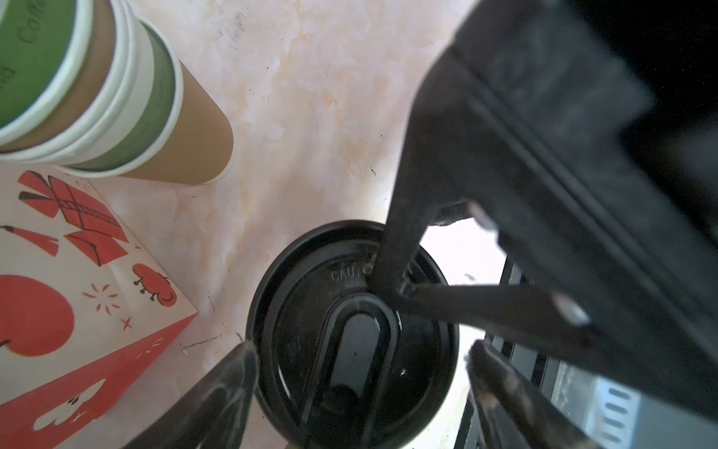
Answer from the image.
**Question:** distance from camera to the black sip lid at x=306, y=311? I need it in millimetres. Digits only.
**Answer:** 113

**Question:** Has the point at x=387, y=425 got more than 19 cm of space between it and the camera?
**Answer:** No.

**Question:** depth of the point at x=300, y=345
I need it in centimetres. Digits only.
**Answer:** 11.1

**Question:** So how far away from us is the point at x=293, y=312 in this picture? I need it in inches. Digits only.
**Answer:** 4.4

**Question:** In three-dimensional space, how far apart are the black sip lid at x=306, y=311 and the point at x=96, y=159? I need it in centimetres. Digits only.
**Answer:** 12.0

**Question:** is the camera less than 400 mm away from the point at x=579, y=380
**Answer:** Yes.

